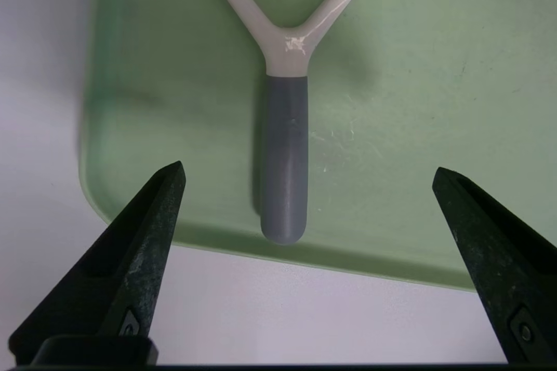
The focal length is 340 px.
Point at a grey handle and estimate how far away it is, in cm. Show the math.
Pixel: (283, 205)
Endpoints: (263, 160), (307, 161)
Size in pixels = sqrt((307 - 263)^2 + (161 - 160)^2) = 44 px
Real size ≈ 2.1 cm
Distance from the camera = focal length * real size / size in pixels = 340 * 2.1 / 44 = 16.2 cm
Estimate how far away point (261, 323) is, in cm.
23.3
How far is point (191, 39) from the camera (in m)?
0.140
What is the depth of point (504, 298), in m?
0.084
